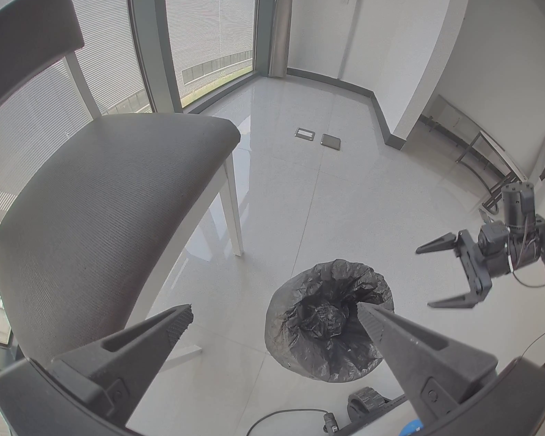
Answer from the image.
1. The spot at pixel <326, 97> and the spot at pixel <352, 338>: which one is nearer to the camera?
spot at pixel <352, 338>
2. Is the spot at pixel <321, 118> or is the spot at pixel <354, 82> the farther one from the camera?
spot at pixel <354, 82>
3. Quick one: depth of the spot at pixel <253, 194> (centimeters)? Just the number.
76.8
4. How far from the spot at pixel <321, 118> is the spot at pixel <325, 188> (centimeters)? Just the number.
76.2
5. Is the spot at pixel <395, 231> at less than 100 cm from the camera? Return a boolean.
true
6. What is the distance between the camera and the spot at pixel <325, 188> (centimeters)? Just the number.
82.9
